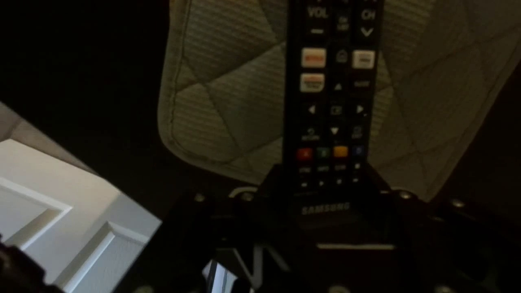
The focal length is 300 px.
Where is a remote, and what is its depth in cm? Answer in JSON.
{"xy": [333, 25], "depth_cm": 12.4}
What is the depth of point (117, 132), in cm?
20.5
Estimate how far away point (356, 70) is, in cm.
13.2
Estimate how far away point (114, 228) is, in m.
0.839
